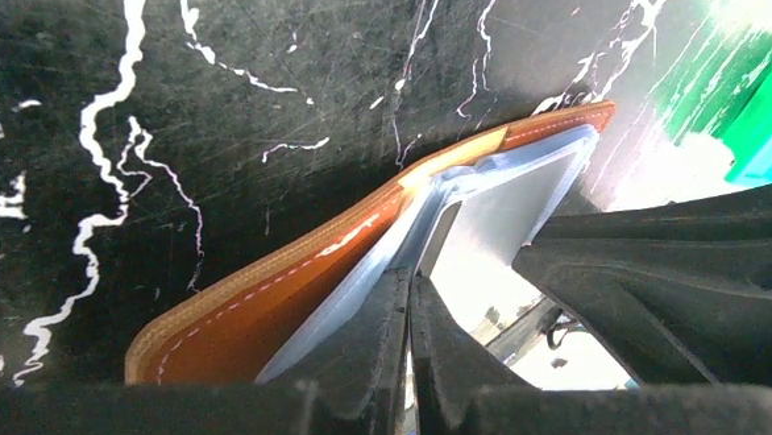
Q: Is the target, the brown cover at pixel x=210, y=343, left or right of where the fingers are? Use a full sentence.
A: From the hand's current position, the brown cover at pixel x=210, y=343 is to the left.
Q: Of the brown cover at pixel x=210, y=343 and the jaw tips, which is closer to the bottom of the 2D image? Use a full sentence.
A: The brown cover at pixel x=210, y=343 is nearer the bottom of the 2D image than the jaw tips.
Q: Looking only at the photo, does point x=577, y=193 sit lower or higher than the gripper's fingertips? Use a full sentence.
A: Point x=577, y=193 is higher in the photo.
